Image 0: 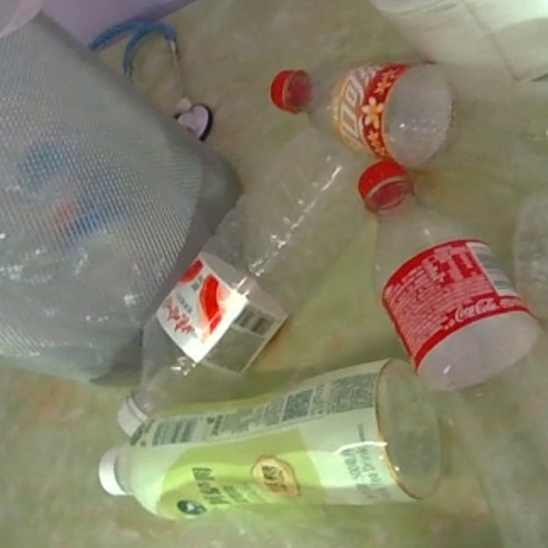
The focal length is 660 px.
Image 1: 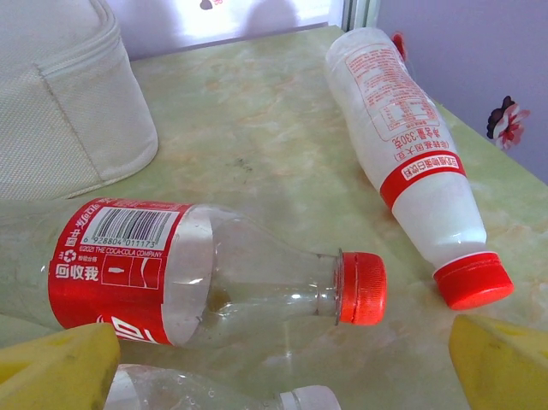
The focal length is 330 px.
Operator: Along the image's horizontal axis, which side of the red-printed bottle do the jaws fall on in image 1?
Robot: right
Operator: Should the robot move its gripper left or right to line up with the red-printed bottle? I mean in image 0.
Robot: right
